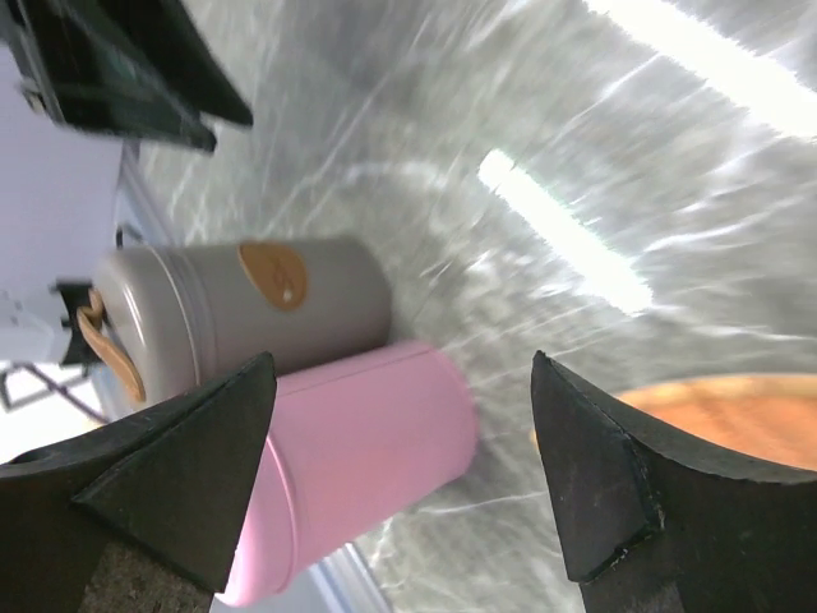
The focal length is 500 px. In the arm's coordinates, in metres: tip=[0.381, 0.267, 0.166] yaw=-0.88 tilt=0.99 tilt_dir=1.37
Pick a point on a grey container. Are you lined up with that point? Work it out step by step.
Grey container: pixel (192, 312)
Where the gripper would land, going straight down: (615, 304)
Gap right in the picture ≈ -0.169 m
Gap up in the picture ≈ -0.007 m
Picture right, in the arm's axes = (cos(yaw), sin(yaw)) = (cos(-0.88), sin(-0.88)) = (0.637, -0.771)
Picture up, in the arm's axes = (-sin(yaw), cos(yaw)) = (0.771, 0.637)
Move = gap right × picture right + gap up × picture up = -0.169 × (0.637, -0.771) + (-0.007) × (0.771, 0.637) = (-0.113, 0.126) m
New position = tip + move = (0.381, 0.267) + (-0.113, 0.126) = (0.268, 0.393) m
Length of the move = √((-0.113)² + 0.126²) = 0.169 m
Lined up (within 0.02 m)? 0.169 ≥ 0.02, so no
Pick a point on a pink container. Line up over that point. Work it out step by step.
Pink container: pixel (373, 428)
Where the gripper would land, going straight down: (615, 304)
Gap right in the picture ≈ -0.096 m
Gap up in the picture ≈ -0.071 m
Picture right, in the arm's axes = (cos(yaw), sin(yaw)) = (cos(-0.88), sin(-0.88)) = (0.637, -0.771)
Picture up, in the arm's axes = (-sin(yaw), cos(yaw)) = (0.771, 0.637)
Move = gap right × picture right + gap up × picture up = -0.096 × (0.637, -0.771) + (-0.071) × (0.771, 0.637) = (-0.116, 0.029) m
New position = tip + move = (0.381, 0.267) + (-0.116, 0.029) = (0.265, 0.296) m
Length of the move = √((-0.116)² + 0.029²) = 0.120 m
Already lined up (within 0.02 m)? 0.120 ≥ 0.02, so no
